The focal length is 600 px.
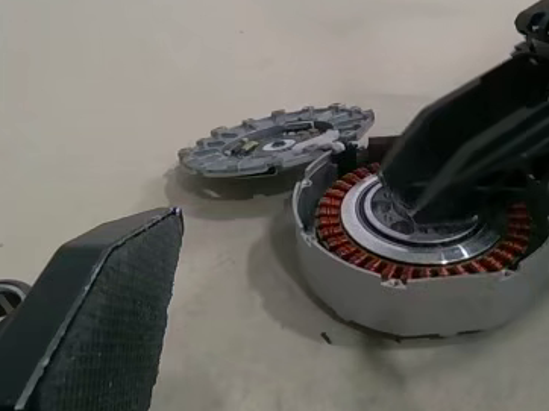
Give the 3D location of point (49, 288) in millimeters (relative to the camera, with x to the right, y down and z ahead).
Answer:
(-26, 10, 72)

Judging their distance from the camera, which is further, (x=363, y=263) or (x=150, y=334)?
(x=363, y=263)

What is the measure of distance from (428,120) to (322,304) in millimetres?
75

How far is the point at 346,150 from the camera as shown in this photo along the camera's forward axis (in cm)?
23.9

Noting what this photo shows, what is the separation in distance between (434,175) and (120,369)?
149mm

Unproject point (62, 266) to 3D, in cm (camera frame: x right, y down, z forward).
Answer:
(-2.6, 0.7, 7.7)

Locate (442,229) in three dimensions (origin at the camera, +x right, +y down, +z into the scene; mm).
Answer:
(55, 8, 194)

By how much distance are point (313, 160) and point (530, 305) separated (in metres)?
0.101

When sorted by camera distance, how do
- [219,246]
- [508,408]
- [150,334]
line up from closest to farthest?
[150,334] → [508,408] → [219,246]

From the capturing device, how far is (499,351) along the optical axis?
185 millimetres

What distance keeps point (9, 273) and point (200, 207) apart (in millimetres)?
79

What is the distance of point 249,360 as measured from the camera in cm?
19.3

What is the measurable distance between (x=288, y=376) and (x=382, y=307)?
0.036 meters

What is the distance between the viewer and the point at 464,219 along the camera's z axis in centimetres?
19.3

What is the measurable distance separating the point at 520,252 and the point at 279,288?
0.278 feet

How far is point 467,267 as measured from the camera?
0.599 feet

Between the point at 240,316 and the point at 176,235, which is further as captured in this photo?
the point at 240,316

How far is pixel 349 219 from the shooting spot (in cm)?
20.7

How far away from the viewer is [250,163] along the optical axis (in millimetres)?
255

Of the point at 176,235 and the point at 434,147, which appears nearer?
the point at 176,235

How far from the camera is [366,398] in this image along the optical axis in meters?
0.177

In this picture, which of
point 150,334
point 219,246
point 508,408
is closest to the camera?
point 150,334

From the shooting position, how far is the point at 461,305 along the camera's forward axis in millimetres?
179
